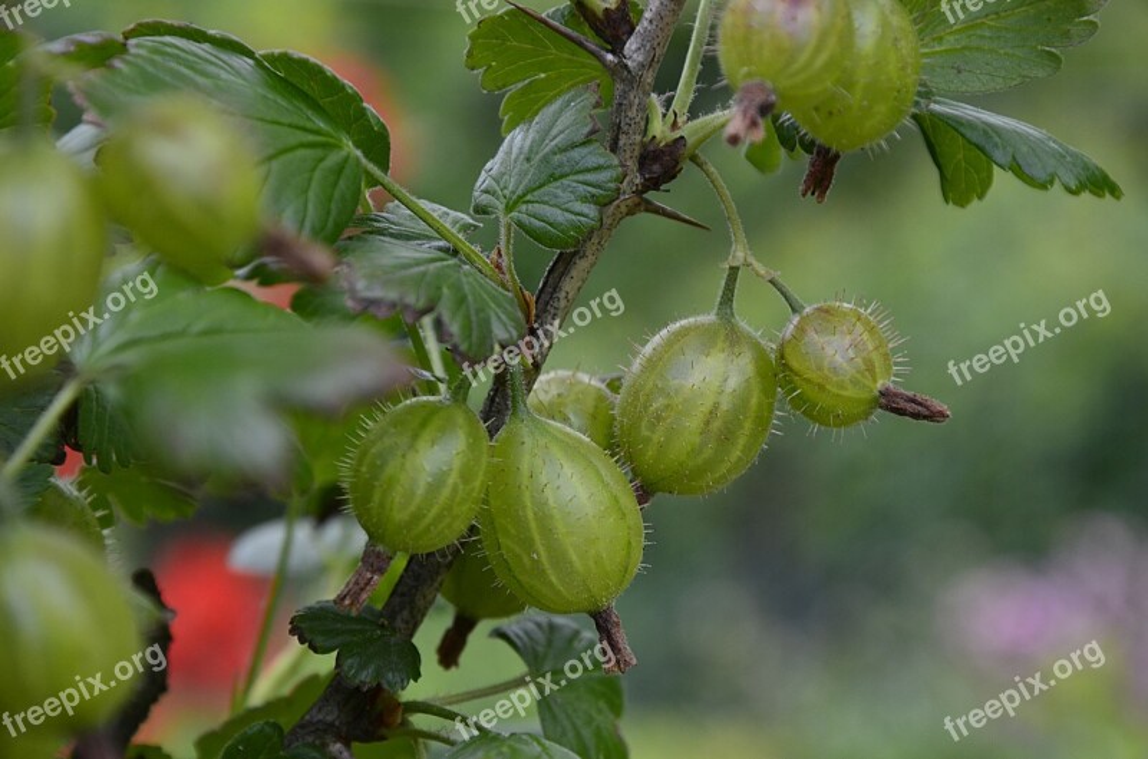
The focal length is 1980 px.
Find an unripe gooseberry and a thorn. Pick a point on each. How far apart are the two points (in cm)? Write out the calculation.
Unripe gooseberry: at (557, 515), depth ≈ 18.1 cm
Thorn: at (670, 214), depth ≈ 19.3 cm
Difference across the image ≈ 3.1 cm
Depth difference = 19.3 - 18.1 = 1.2 cm
Total distance = √(difference across the image² + depth difference²) = √(3.1² + 1.2²) = 3.3 cm
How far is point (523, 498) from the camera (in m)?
0.182
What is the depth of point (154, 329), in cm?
14.7
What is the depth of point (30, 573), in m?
0.127
